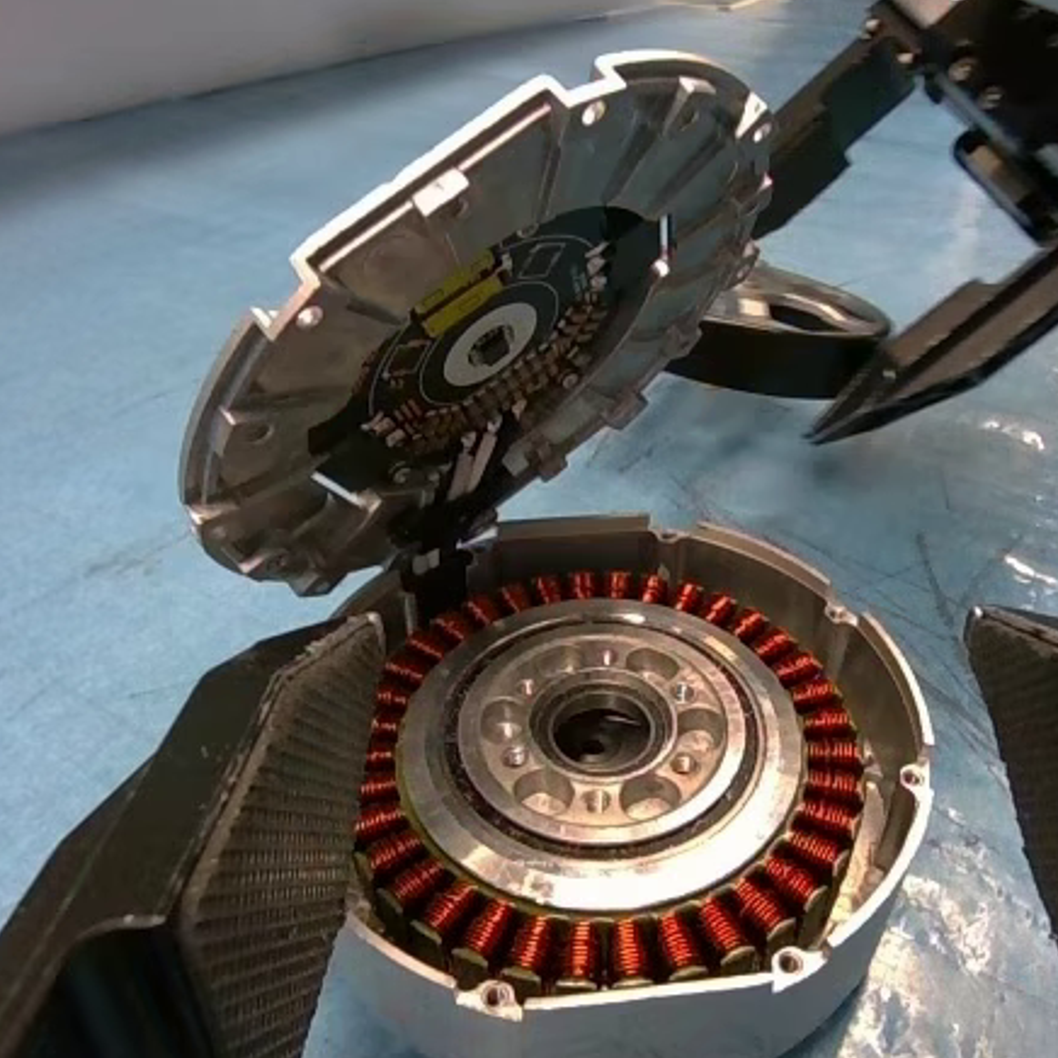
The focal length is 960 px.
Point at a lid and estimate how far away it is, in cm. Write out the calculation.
Pixel: (484, 316)
Edges: (196, 528), (766, 111)
Size in the image = √((766 - 196)² + (528 - 111)²) = 706 px
True size ≈ 7.8 cm
Distance = focal length × true size / size in the image = 960 × 7.8 / 706 = 10.6 cm
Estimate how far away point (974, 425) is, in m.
0.237
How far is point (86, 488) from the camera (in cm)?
21.3
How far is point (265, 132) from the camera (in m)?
0.456
